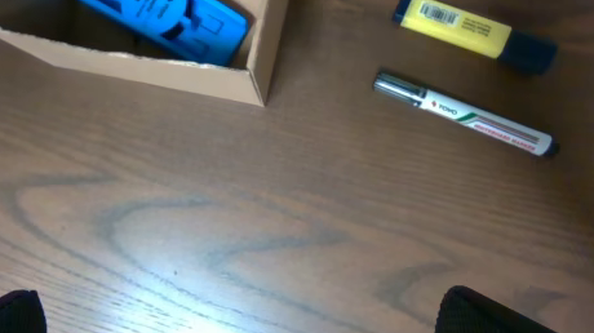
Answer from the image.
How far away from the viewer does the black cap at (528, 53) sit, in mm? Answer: 301 millimetres
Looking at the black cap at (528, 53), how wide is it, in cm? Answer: 2.3 centimetres
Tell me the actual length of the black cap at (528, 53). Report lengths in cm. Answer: 3.4 centimetres
